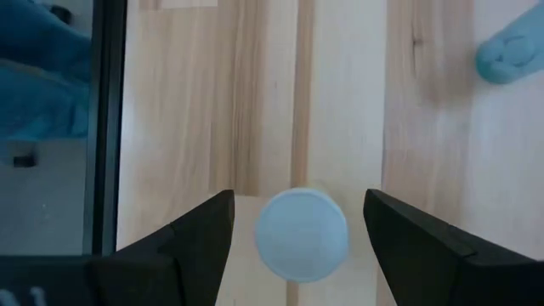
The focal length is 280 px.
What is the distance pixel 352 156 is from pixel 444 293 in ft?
0.260

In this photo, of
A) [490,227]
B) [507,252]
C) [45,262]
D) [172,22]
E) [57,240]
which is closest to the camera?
[45,262]

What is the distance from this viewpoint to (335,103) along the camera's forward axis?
0.453 ft

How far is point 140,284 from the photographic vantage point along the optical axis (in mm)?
45

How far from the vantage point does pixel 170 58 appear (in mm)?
152

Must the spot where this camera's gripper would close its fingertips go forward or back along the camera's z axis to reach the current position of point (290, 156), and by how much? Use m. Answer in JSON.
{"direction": "forward", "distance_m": 0.032}

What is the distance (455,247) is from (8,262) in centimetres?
8.0

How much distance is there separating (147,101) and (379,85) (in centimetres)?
12.5

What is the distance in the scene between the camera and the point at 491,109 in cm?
12.7

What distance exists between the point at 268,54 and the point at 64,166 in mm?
1322

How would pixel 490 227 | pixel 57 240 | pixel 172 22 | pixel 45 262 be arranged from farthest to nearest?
pixel 57 240 → pixel 172 22 → pixel 490 227 → pixel 45 262

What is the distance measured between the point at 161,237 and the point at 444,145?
0.127m

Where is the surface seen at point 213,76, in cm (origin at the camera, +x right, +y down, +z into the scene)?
(-3.3, -4.4, 14.8)

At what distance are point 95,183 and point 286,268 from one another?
130 mm

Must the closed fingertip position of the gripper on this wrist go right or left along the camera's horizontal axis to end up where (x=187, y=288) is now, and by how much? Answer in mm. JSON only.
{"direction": "left", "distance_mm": 31}

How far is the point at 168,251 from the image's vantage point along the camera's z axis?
60 mm

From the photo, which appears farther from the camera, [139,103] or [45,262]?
[139,103]

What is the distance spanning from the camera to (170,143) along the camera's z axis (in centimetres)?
15.2

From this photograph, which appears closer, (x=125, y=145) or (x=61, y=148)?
(x=125, y=145)

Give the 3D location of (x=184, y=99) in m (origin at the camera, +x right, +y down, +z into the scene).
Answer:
(-0.050, -0.032, 0.151)

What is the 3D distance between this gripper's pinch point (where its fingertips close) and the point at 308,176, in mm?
33

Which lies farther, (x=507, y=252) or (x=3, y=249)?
(x=3, y=249)

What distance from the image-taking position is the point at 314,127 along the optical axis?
139mm

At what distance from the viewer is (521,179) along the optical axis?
12.4 centimetres

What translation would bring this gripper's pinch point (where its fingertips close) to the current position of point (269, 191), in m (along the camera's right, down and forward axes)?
(-0.014, -0.001, 0.034)

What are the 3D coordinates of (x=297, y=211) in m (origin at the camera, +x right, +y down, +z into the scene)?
(0.006, 0.015, 0.080)

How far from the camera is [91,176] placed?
0.155 meters
